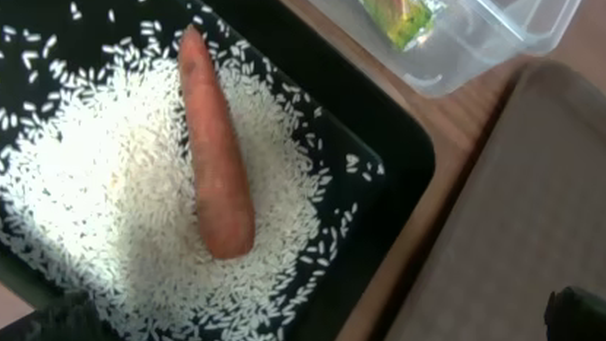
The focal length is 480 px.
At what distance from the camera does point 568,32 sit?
412 mm

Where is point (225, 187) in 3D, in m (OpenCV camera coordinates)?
(-0.038, 0.008, 0.235)

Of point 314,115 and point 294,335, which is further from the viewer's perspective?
point 314,115

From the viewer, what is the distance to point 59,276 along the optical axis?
0.22 m

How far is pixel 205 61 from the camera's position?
25.8 cm

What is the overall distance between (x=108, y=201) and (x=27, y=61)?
85 millimetres

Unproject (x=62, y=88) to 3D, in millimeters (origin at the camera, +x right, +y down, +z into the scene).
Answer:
(-124, -43, 246)

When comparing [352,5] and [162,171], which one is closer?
[162,171]

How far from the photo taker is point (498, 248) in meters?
0.32

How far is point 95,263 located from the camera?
23.0cm

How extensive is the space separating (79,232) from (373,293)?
0.16m

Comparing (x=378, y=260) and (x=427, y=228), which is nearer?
(x=378, y=260)

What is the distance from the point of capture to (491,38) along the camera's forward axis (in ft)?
0.82

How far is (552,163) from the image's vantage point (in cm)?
35.4

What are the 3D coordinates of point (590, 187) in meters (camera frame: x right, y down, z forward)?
(0.225, 0.013, 0.362)

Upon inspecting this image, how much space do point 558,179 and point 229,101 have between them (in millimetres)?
253

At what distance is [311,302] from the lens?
0.26 m

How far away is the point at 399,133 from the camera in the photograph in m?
0.28

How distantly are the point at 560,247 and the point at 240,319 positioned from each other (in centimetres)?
23.4

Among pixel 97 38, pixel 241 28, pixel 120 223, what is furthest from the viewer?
pixel 241 28

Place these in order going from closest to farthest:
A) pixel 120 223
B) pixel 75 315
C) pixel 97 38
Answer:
pixel 75 315
pixel 120 223
pixel 97 38

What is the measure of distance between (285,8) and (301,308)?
0.17m

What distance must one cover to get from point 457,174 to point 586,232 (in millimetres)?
117
